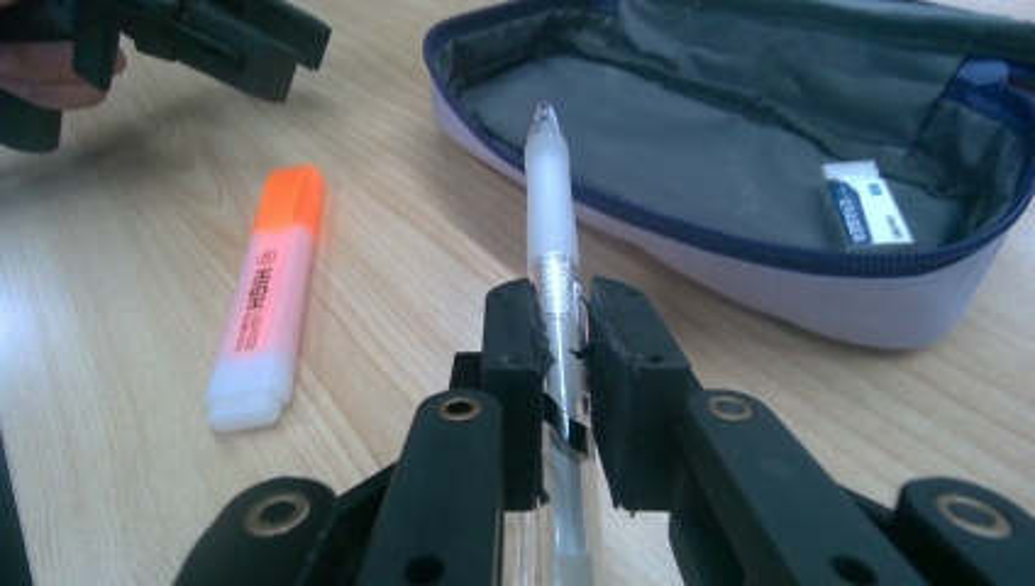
Tell me how far into the scene the pen at column 548, row 164 sits, measured from the camera. Roughly is fine. 12 cm
Tell me how far into the scene the pencil case at column 738, row 103 sits, measured from the camera. Roughly is fine. 24 cm
Tell me how far into the scene the highlighter at column 252, row 372 sits, measured from the camera. Roughly is fine. 16 cm
How wide is the highlighter at column 252, row 372, for grasping purposes? Roughly is fine. 2 cm
